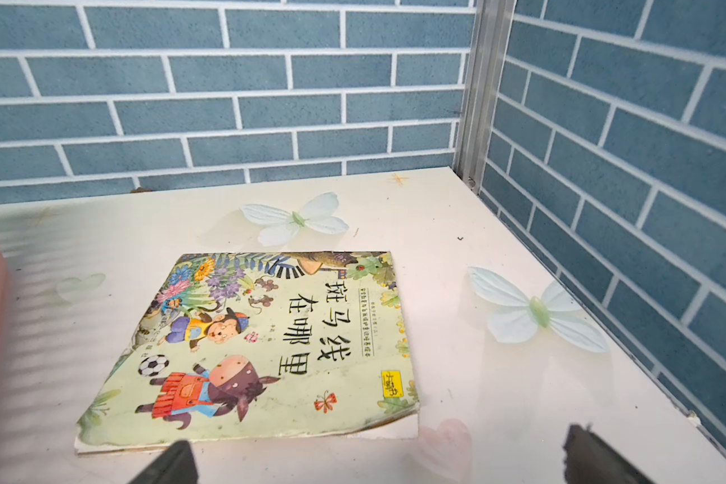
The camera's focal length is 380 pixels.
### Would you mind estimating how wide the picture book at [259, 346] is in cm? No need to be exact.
Width-wise, the picture book at [259, 346] comes in at 19 cm.

